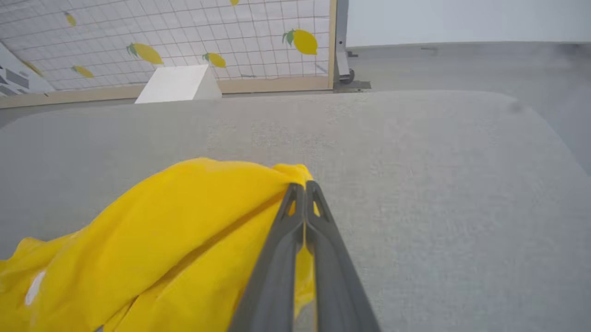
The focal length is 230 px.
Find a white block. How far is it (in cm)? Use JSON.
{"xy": [177, 83], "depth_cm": 82.1}
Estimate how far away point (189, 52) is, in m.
0.827
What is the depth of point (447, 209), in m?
0.258
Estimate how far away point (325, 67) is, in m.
0.852
